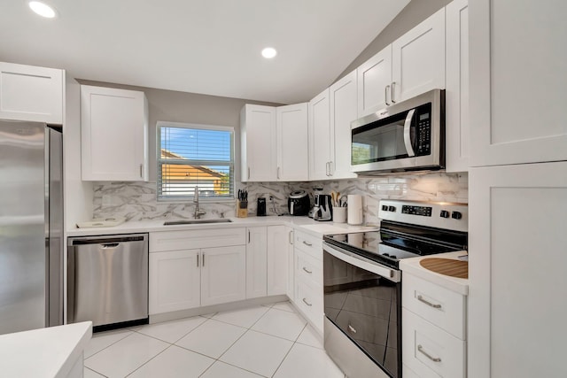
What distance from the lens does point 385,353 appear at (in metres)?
1.34

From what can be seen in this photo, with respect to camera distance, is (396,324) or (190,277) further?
(190,277)

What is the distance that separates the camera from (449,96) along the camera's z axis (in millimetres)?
1335

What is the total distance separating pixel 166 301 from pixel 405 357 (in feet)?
7.03

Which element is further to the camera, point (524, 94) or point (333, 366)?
point (333, 366)

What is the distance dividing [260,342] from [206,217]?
1.61m

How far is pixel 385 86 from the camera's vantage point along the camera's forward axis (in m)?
1.78

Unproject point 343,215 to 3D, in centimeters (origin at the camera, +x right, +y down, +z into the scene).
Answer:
(63, 28, 259)

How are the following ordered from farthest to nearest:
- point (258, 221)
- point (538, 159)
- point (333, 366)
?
point (258, 221) → point (333, 366) → point (538, 159)

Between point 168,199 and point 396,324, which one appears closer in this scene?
point 396,324

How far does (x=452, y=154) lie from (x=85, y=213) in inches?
125

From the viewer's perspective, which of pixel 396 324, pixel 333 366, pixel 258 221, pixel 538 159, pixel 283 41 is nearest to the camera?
pixel 538 159

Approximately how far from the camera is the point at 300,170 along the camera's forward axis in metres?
3.02

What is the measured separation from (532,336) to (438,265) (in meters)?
0.48

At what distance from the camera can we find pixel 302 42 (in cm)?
230

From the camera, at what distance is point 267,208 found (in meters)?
3.41

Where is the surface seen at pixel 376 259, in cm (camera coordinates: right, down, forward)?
(53, 40, 141)

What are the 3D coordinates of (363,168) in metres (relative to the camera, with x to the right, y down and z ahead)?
(0.63, -0.16, 1.95)

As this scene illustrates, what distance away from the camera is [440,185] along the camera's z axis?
169cm

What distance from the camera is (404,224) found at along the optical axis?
190cm

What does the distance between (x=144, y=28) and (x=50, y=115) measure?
108 centimetres

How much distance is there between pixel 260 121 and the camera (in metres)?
3.08

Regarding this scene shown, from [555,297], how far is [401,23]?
2.16 metres
